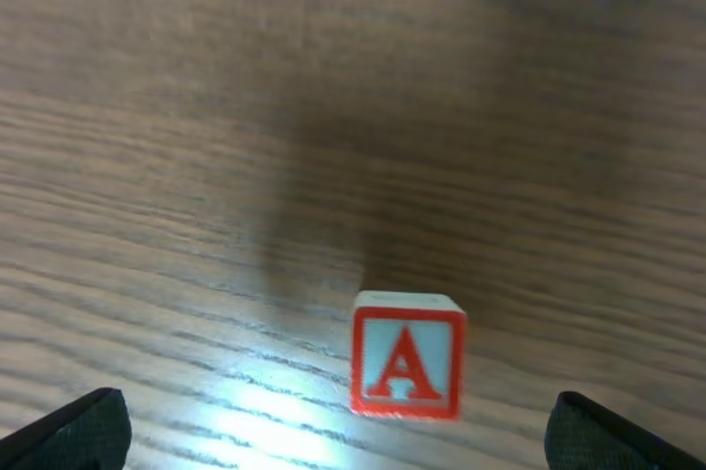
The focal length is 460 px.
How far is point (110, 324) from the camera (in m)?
0.160
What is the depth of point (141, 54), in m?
0.154
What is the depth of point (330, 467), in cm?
15.4
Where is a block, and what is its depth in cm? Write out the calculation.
Position in the image: (409, 324)
Edge pixels: (352, 352), (462, 357)
Size in pixels = √((462 - 352)² + (357 - 352)²) = 110 px
True size ≈ 2.8 cm
Depth = focal length × true size / size in pixels = 460 × 2.8 / 110 = 11.7 cm
